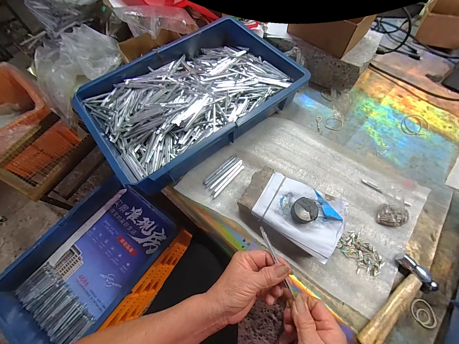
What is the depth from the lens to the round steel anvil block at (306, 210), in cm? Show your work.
Opposite edges: (290, 210), (318, 210)
Real size across the line of sight ≈ 4.6 cm
Size in the image = 318 - 290 = 28 px
Focal length ≈ 210 px
Depth = focal length · real size / size in the image = 210 · 4.6 / 28 = 34.5 cm
